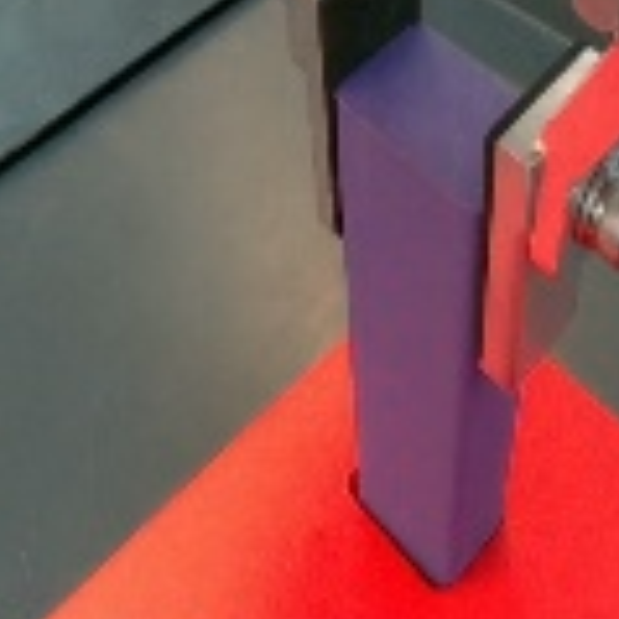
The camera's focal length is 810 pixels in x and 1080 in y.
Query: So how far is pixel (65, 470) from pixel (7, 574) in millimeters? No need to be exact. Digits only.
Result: 32
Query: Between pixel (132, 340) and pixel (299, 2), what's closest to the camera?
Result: pixel (299, 2)
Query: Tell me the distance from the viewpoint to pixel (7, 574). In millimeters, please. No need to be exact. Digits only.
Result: 261
